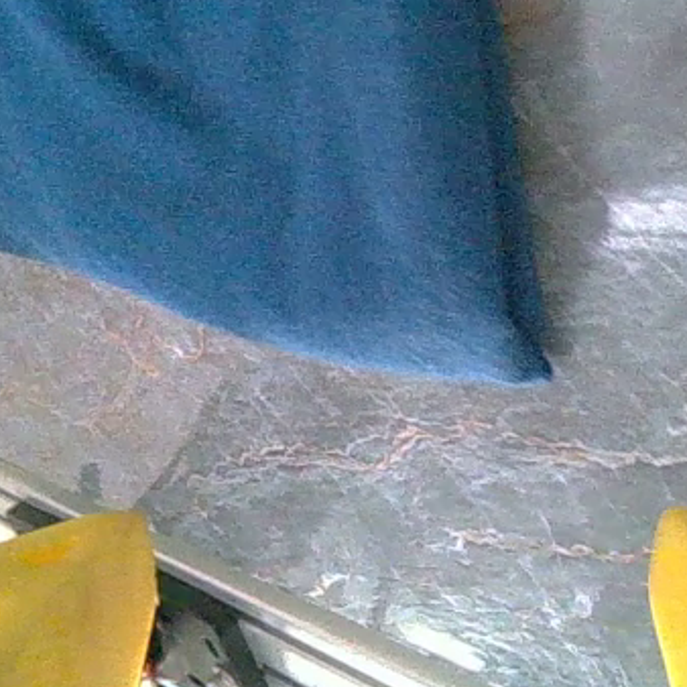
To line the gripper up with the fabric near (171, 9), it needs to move 44 mm left.
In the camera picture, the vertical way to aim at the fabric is up.
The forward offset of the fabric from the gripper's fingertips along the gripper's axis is 88 mm.
